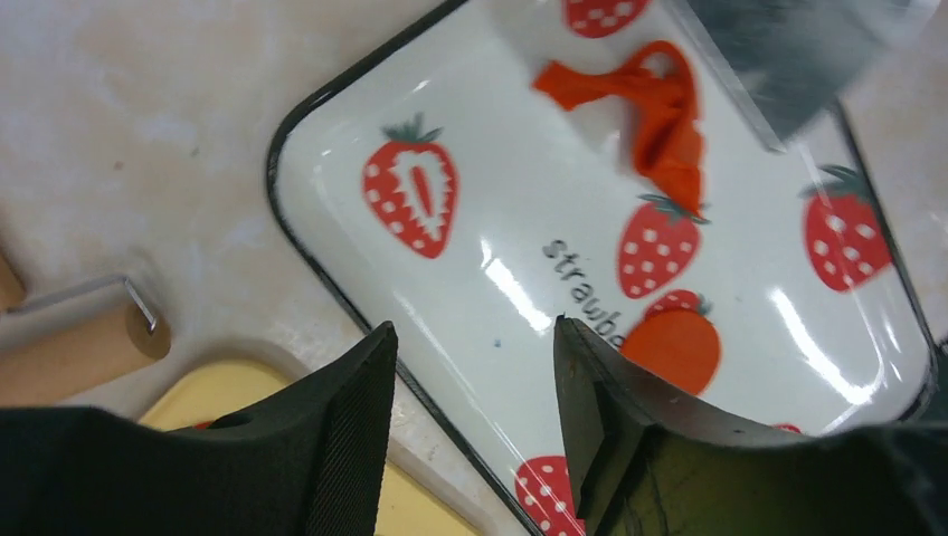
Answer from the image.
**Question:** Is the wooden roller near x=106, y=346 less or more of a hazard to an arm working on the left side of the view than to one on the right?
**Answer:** more

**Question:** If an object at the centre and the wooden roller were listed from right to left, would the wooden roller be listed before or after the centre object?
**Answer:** after

